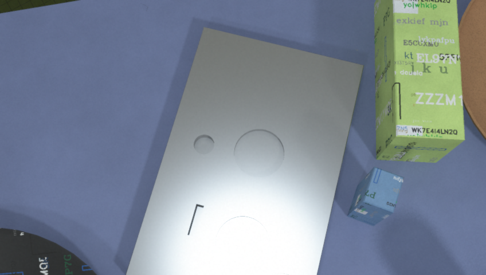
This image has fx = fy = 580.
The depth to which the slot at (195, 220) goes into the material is 0.010 m.
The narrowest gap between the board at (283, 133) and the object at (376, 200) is 0.013 m.
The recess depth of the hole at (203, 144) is 0.007 m.
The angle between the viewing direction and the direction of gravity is 17°.
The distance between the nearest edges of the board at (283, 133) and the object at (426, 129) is 0.011 m.
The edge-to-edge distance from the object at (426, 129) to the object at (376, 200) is 0.024 m.
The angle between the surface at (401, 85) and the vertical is 90°.
